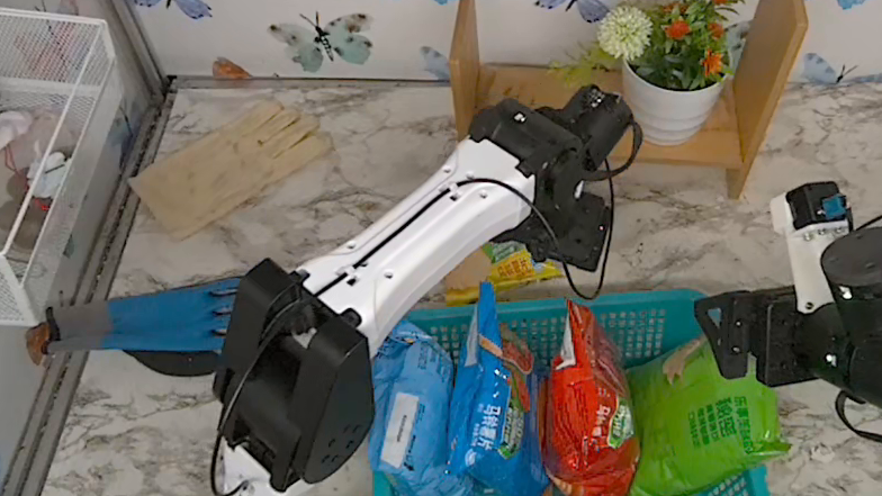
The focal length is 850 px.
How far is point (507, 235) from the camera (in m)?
0.804
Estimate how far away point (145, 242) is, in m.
1.070
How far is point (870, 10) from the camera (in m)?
1.147
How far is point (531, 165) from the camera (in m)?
0.614
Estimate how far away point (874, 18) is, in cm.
114.6
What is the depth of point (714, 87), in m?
0.973
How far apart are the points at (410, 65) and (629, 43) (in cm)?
37.6
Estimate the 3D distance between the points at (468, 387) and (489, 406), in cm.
2.8
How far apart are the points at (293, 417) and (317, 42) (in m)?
0.783
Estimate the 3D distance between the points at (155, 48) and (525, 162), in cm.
81.9
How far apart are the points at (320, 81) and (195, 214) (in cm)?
28.5
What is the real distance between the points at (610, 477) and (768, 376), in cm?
22.6
